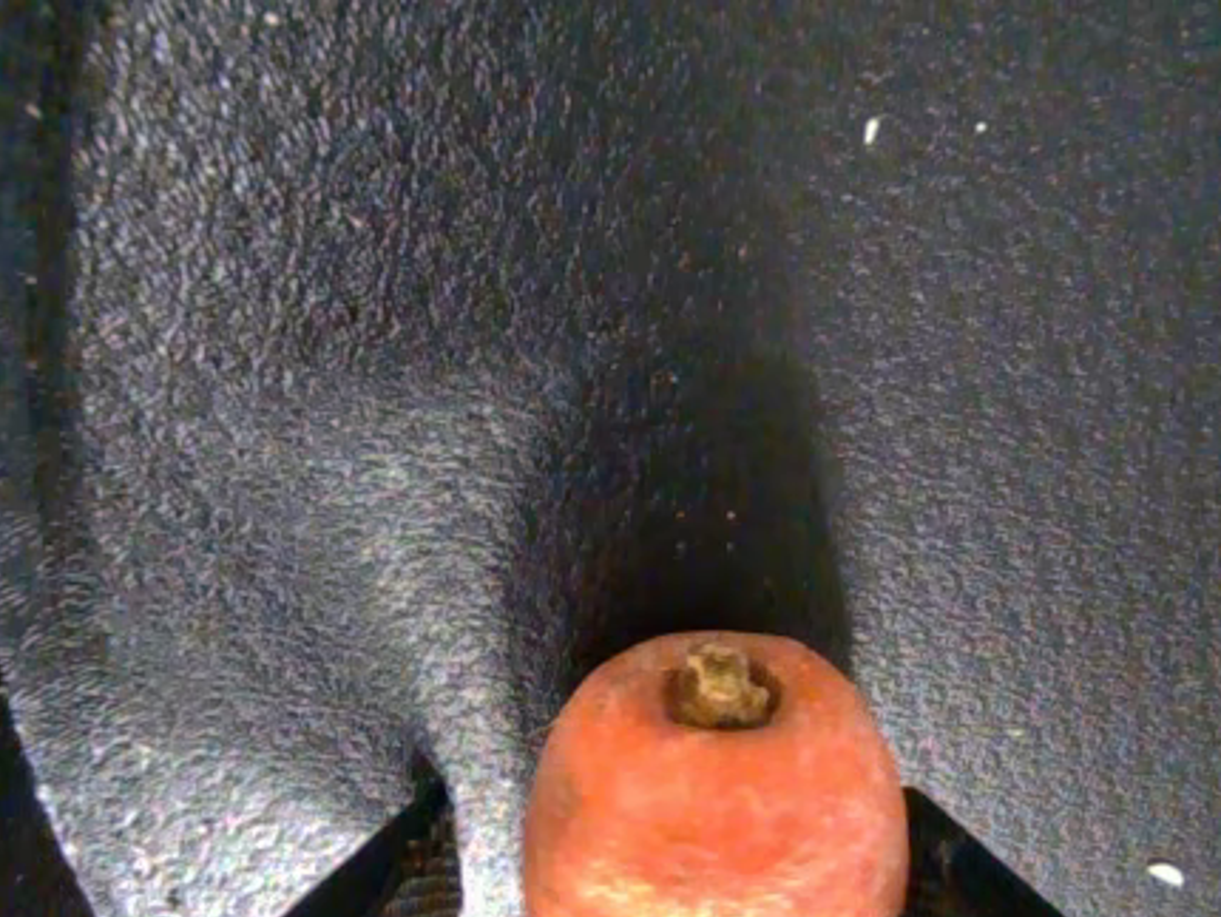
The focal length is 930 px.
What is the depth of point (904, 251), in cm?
7.9
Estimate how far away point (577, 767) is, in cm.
7.9
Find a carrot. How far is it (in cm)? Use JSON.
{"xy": [714, 864], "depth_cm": 7.2}
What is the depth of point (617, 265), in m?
0.074
